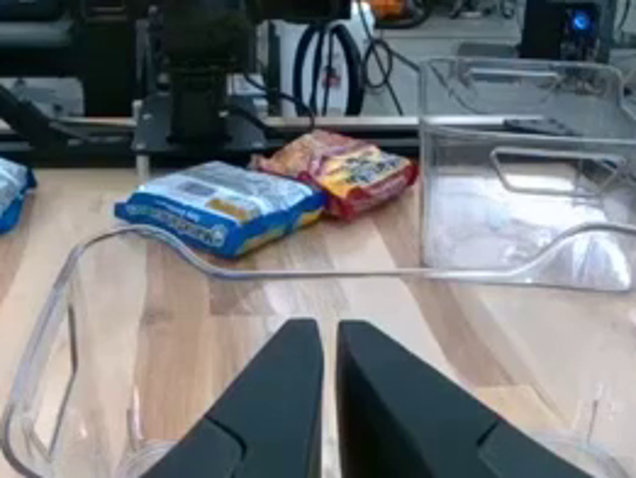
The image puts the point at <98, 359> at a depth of 0.436 metres.
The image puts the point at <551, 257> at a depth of 0.549 metres.
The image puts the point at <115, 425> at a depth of 0.383 metres.
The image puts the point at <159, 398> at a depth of 0.407 metres.
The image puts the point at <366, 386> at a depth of 0.085 metres.
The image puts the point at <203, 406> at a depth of 0.403 metres.
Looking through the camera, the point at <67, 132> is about 0.741 metres away.
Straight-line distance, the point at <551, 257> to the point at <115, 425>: 0.315 metres.
